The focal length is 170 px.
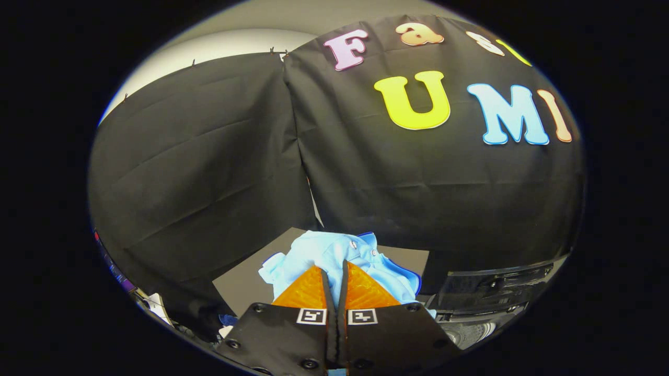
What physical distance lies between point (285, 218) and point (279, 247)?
48.1 cm

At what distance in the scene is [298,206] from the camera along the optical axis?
0.885 m

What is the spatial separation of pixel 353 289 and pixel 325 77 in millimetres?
992

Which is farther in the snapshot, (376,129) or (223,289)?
(376,129)

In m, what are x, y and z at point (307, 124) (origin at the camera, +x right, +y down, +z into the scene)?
(-0.166, -0.426, 0.818)

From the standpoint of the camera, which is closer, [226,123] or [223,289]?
[223,289]

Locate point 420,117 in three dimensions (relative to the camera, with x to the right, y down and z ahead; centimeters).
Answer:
(34.7, -38.2, 60.0)

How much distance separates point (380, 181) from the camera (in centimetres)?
80.7

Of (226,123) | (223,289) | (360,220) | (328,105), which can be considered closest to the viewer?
(223,289)

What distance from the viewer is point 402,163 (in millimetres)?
727

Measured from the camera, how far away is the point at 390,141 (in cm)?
71.3

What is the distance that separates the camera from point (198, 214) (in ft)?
1.824

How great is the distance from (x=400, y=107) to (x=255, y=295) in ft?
2.853

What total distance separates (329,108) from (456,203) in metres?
0.801

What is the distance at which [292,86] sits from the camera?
2.499 ft

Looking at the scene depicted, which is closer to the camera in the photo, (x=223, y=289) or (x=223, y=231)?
(x=223, y=289)

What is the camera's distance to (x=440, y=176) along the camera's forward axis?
64.8 cm

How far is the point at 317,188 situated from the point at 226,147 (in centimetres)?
54.0

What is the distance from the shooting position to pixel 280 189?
0.814m

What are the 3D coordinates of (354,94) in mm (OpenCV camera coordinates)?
(72, -559, 688)

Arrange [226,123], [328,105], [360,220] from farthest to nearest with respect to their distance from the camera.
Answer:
[360,220]
[328,105]
[226,123]

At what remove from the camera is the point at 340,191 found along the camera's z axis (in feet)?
2.966

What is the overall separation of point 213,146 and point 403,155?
85.3 cm
